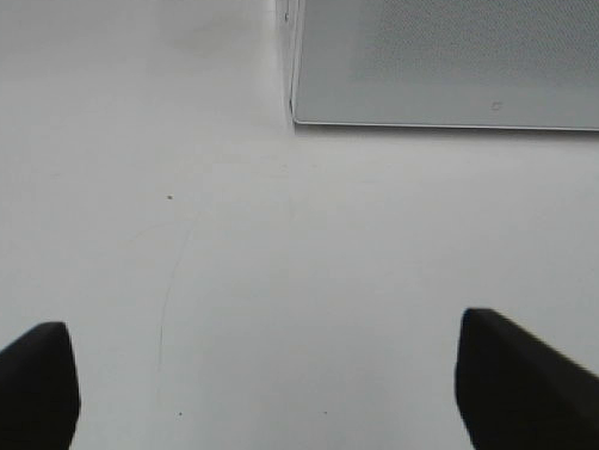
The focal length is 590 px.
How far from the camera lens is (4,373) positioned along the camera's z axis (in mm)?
93

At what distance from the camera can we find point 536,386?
0.306 feet

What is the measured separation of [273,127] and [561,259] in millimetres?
268

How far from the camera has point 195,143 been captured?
53.0 cm

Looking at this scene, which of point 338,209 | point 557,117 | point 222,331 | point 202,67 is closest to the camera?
point 222,331

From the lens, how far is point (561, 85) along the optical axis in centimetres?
51.3

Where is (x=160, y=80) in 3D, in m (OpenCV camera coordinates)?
(-0.140, -0.146, 0.589)

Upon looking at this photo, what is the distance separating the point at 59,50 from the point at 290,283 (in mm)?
377

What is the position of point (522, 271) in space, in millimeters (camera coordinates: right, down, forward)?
(168, 35, 459)

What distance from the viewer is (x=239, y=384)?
0.381 metres

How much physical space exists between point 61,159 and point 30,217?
0.068 meters

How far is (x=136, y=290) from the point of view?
0.422 m

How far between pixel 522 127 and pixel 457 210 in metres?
0.116

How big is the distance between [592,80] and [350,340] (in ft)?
1.007

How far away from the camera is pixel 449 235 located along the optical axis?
477 mm

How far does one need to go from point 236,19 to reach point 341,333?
1.367 ft

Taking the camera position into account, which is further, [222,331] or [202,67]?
[202,67]

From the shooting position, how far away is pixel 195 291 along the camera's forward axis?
425mm

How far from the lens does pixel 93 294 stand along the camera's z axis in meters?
0.417

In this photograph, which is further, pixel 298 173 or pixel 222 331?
pixel 298 173

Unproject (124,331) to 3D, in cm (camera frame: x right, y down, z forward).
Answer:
(-12.0, 7.3, 40.0)

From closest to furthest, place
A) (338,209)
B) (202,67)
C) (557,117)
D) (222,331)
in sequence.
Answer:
(222,331)
(338,209)
(557,117)
(202,67)
